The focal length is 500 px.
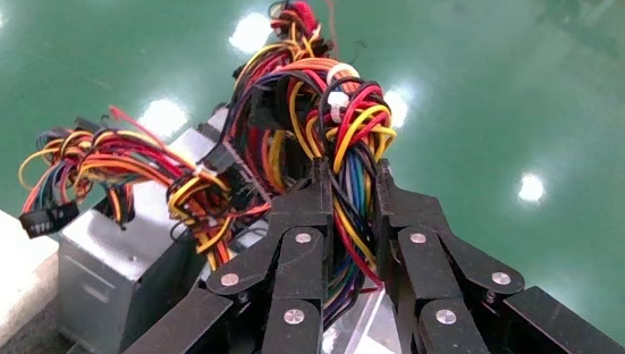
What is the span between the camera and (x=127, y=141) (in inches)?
13.52

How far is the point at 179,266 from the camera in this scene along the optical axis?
0.417 meters

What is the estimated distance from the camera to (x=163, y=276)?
1.309 ft

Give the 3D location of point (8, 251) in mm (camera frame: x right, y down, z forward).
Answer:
(-379, 93, 619)

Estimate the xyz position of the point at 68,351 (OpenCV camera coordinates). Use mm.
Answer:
(-222, 159, 453)

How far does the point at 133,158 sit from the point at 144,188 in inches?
2.39

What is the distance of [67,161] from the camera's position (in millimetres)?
430

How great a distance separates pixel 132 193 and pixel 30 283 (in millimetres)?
112

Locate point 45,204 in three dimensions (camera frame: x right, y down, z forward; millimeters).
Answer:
(-218, 23, 406)

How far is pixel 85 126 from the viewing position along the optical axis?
45.9 cm

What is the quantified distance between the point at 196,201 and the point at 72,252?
0.108 m

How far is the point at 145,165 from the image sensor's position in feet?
1.132

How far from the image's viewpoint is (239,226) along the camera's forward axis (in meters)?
0.356

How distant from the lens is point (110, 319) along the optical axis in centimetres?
39.8

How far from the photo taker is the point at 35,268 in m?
0.405
